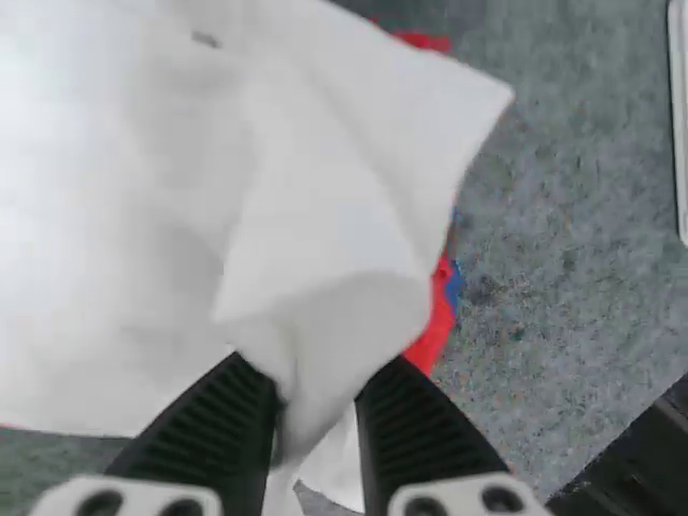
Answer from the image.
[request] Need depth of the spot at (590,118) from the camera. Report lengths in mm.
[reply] Its depth is about 195 millimeters.
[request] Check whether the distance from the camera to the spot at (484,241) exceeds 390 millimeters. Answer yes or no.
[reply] No
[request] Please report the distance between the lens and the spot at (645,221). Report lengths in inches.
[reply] Its depth is about 8.1 inches.
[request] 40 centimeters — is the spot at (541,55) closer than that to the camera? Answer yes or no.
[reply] Yes
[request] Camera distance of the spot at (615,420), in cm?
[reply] I'd estimate 22.8 centimeters.
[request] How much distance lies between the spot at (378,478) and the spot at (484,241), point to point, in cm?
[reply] Close to 14.0 centimeters.
